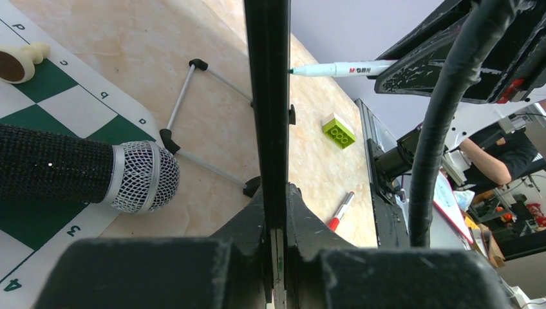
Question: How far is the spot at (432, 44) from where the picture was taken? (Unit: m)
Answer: Depth: 0.178 meters.

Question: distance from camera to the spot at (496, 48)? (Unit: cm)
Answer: Close to 17.9 centimeters.

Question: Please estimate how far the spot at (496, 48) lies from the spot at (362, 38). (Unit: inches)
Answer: Approximately 26.1 inches.

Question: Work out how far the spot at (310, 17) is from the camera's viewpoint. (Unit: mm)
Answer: 763 millimeters.

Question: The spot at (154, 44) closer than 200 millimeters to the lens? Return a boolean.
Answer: False

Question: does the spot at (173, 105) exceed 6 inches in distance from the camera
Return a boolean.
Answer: True

